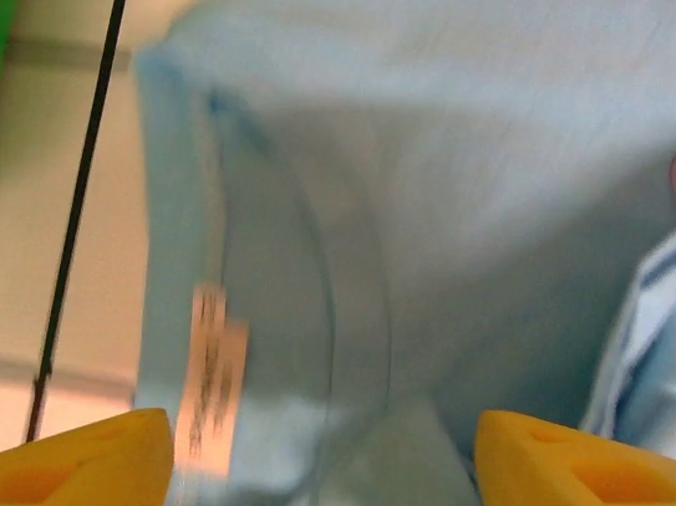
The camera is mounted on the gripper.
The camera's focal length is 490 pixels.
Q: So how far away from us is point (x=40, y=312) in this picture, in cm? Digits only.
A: 14.3
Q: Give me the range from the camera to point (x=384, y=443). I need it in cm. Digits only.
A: 13.4
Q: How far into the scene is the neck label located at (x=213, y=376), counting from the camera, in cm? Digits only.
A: 13.9
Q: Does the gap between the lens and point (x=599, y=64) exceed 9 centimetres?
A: yes
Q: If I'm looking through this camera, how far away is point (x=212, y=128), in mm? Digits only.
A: 148
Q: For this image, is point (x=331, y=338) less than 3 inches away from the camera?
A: no
